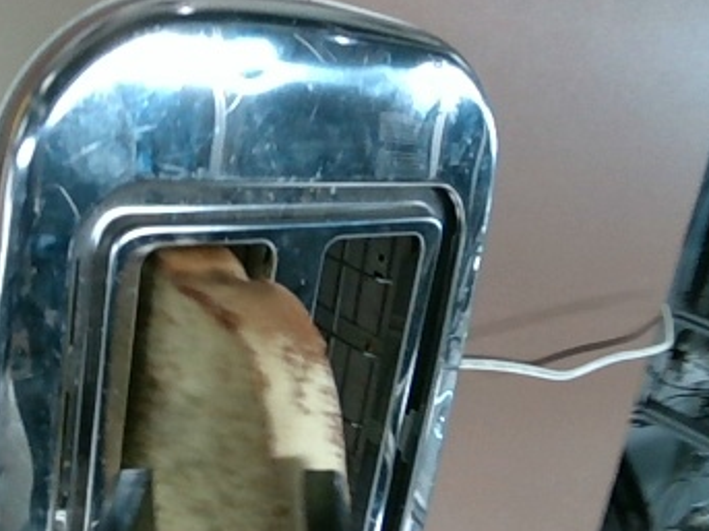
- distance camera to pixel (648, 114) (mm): 621
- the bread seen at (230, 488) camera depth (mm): 178
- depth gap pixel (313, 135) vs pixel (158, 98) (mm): 28
